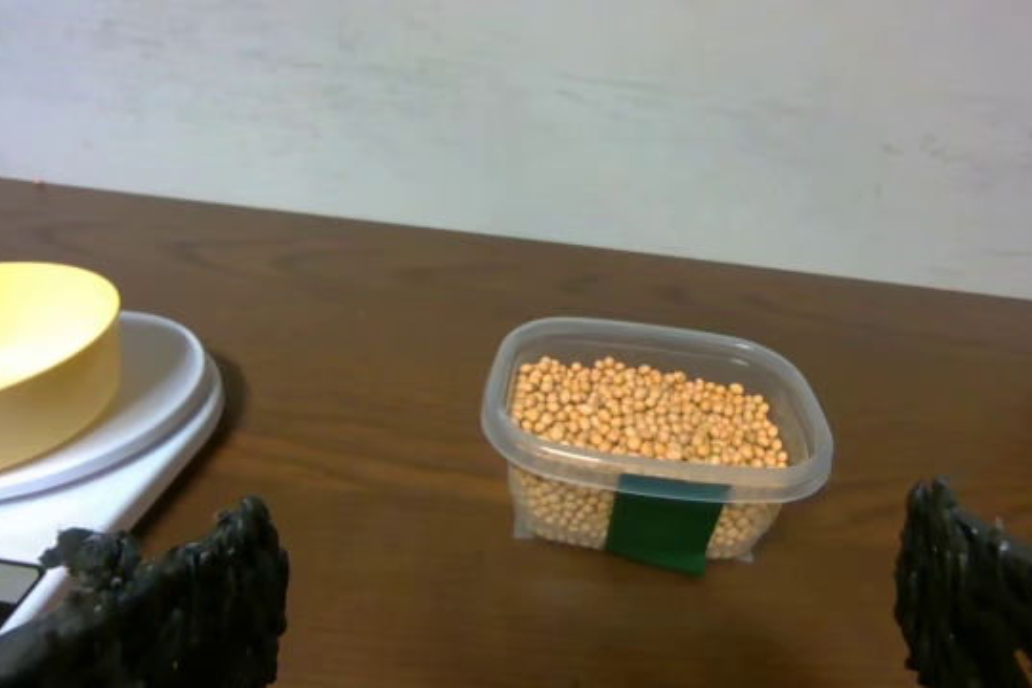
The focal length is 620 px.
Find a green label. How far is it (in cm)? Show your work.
Pixel: (662, 526)
Edge pixels: (615, 506), (711, 530)
Size in pixels = sqrt((711 - 615)**2 + (530 - 506)**2) = 99 px
Physical size ~ 4.5 cm
Depth = focal length * physical size / size in pixels = 620 * 4.5 / 99 = 28.2 cm
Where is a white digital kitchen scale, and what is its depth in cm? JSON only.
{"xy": [96, 480], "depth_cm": 26.6}
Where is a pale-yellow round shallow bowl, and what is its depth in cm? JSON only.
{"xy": [44, 306], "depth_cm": 30.0}
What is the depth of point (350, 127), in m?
0.566
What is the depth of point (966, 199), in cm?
61.0
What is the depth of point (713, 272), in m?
0.611
